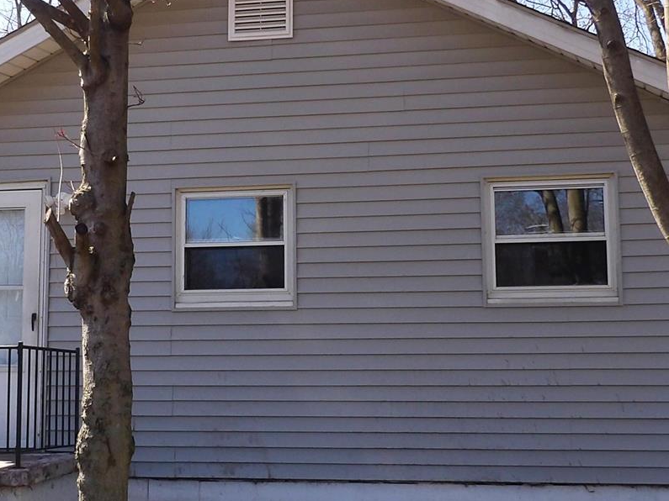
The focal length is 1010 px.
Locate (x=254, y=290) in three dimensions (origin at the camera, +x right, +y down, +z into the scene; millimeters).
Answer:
(-709, 351, 8935)

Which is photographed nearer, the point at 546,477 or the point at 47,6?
the point at 47,6

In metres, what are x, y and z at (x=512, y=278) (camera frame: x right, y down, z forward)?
(1.50, 0.23, 8.80)

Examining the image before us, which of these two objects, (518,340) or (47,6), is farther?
(518,340)

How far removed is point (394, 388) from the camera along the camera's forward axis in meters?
8.73

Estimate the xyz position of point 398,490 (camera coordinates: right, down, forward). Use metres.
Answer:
(0.52, 1.99, 8.60)

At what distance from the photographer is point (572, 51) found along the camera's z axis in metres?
8.46

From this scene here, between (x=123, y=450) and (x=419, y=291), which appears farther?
(x=419, y=291)

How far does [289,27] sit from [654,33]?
313cm

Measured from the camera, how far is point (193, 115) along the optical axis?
9086mm

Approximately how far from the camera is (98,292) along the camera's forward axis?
5937mm

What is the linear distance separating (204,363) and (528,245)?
2.96m

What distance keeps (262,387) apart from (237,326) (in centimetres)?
57

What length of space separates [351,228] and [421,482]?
222cm

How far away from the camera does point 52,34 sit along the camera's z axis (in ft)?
19.4

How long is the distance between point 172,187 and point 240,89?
1072mm

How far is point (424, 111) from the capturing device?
352 inches

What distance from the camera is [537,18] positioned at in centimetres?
843

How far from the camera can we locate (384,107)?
353 inches

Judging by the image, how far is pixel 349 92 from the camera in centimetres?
902

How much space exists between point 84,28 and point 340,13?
11.4 feet
